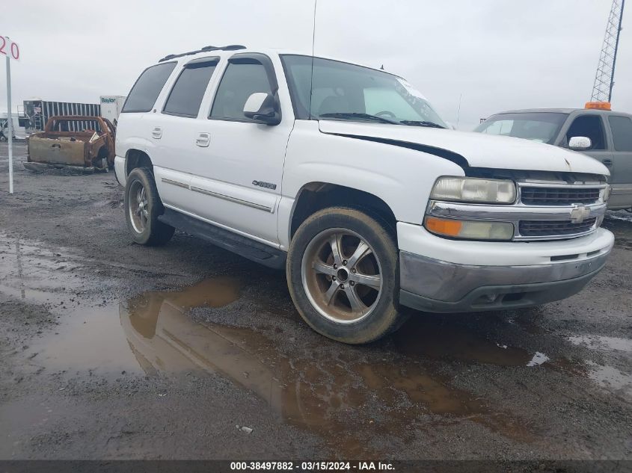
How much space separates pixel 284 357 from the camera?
10.1ft

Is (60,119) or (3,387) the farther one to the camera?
(60,119)

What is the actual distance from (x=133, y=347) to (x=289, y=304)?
1310 mm

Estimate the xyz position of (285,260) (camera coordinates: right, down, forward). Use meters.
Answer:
(-0.23, 0.18, 3.72)

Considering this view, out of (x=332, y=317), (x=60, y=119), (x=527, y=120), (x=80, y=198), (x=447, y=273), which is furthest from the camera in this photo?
(x=60, y=119)

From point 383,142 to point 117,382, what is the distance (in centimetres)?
206

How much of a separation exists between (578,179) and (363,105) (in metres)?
1.69

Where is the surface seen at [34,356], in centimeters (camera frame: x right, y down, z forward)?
(-168, 72, 294)

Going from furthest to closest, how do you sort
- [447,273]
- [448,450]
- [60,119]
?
[60,119] → [447,273] → [448,450]

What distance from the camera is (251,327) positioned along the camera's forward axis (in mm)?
3512

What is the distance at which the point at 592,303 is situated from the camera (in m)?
4.43

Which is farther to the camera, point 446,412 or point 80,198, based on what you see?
point 80,198

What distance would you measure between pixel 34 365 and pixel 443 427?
7.53 feet

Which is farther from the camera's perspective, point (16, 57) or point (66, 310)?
point (16, 57)

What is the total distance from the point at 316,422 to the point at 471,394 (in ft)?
3.05

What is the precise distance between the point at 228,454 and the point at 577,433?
168 centimetres

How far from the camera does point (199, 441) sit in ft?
7.27

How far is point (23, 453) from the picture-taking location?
6.79ft

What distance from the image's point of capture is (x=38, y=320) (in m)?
3.46

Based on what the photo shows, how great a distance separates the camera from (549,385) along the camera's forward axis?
9.53 ft

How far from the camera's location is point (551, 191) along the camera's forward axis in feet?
9.50

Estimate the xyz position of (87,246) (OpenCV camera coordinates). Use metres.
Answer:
(-2.60, 0.11, 5.59)

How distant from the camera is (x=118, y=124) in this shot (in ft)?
19.3
